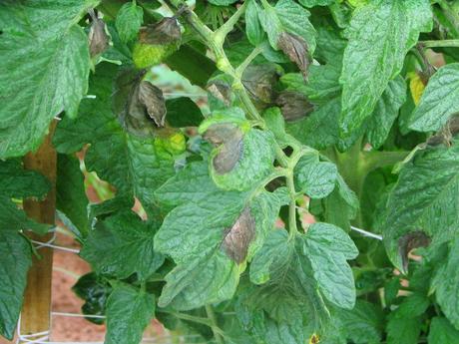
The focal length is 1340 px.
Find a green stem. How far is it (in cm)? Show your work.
Position in the image: (291, 206)
Edges: (290, 171), (292, 237)
Apparent size = √((292 − 290)² + (237 − 171)²) = 66 px
Physical size ≈ 6.4 cm
Depth = focal length × physical size ÷ apparent size = 1340 × 6.4 ÷ 66 = 129.9 cm
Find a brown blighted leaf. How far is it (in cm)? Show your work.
Position in the image: (132, 105)
Edges: (122, 71), (141, 137)
Apparent size = √((141 − 122)² + (137 − 71)²) = 69 px
Physical size ≈ 6.7 cm
Depth = focal length × physical size ÷ apparent size = 1340 × 6.7 ÷ 69 = 130.1 cm
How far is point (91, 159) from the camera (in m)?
1.41
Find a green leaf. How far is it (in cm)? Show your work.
Position in the image: (114, 144)
Edges: (82, 102), (153, 199)
Apparent size = √((153 − 82)² + (199 − 102)²) = 120 px
Physical size ≈ 12.6 cm
Depth = focal length × physical size ÷ apparent size = 1340 × 12.6 ÷ 120 = 140.7 cm
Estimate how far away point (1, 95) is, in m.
1.22
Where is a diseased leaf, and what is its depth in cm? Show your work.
Position in the image: (208, 236)
Edges: (184, 309), (223, 191)
Apparent size = √((223 − 184)² + (309 − 191)²) = 124 px
Physical size ≈ 11.3 cm
Depth = focal length × physical size ÷ apparent size = 1340 × 11.3 ÷ 124 = 122.1 cm
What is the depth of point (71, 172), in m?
1.59
